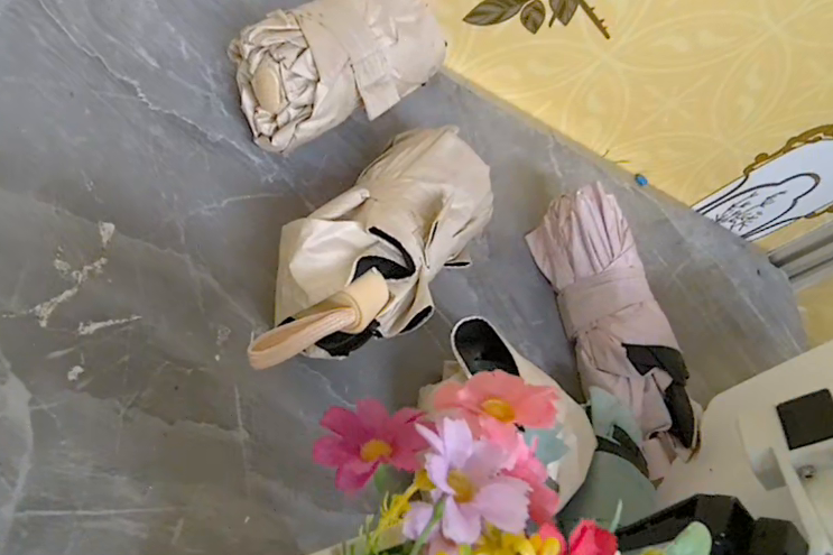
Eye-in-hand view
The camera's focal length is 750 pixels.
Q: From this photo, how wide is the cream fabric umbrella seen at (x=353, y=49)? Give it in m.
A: Just about 0.060 meters.
